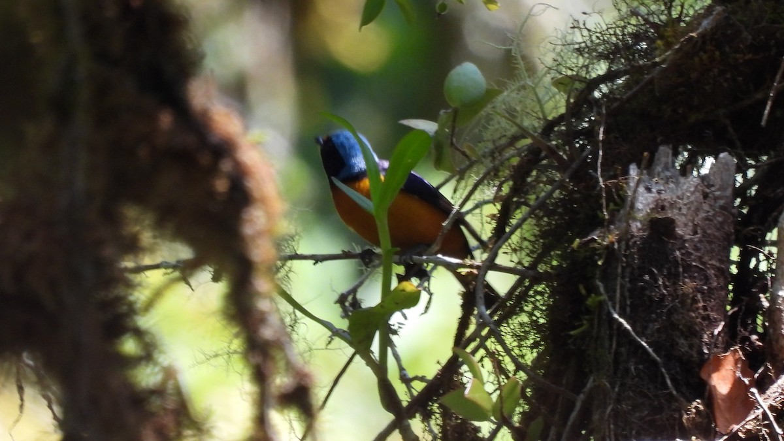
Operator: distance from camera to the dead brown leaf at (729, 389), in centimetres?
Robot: 48.1 centimetres.
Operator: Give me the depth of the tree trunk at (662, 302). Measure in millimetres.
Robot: 501 millimetres.
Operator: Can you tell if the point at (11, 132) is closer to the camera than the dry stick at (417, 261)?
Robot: Yes.
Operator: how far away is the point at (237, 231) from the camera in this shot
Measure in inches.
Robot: 17.5 inches.
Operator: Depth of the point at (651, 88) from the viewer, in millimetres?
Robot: 558 millimetres.
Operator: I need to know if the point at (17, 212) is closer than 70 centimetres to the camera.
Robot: Yes.
